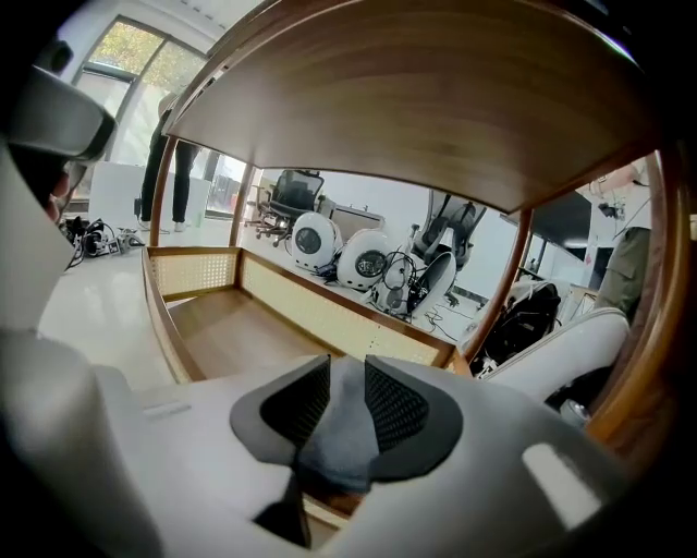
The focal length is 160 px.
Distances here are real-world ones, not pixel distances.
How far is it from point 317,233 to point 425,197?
2.264 metres

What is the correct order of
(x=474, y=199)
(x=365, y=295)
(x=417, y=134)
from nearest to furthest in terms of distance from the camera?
(x=417, y=134) < (x=474, y=199) < (x=365, y=295)

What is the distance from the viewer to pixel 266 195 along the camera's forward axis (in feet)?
8.303

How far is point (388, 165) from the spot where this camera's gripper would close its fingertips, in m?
0.269

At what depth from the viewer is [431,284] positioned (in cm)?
95.6

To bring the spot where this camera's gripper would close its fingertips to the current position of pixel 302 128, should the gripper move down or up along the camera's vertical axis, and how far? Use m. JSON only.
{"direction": "up", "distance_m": 0.245}

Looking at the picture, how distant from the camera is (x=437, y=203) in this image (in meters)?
1.242

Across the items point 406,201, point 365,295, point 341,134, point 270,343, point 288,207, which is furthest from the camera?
point 406,201

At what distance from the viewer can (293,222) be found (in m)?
1.838

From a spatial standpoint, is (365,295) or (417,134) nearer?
(417,134)

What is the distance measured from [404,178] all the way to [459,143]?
153 mm

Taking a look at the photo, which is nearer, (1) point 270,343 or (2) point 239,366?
(2) point 239,366

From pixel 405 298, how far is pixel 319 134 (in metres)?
0.785

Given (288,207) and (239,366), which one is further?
(288,207)

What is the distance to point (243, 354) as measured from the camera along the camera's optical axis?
0.292 meters

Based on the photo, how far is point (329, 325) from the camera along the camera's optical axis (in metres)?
0.371

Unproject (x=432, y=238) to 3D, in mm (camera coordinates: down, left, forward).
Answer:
(-318, -757, 1296)

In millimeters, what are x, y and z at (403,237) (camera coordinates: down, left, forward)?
(-630, -969, 2590)

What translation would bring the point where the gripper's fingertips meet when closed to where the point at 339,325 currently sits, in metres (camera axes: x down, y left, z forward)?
(0.061, 0.006, 0.254)

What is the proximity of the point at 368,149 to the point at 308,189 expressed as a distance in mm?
2116

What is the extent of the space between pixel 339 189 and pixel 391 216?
3.719ft

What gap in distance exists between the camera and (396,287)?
31.89 inches

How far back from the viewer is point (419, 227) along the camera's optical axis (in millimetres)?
1528

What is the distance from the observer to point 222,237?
5.918 feet

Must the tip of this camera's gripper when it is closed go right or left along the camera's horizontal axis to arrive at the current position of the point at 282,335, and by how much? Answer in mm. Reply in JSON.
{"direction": "left", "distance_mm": 150}

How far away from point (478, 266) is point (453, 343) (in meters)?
2.717

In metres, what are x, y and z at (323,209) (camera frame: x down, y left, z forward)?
(-1.207, 0.388, 2.897)
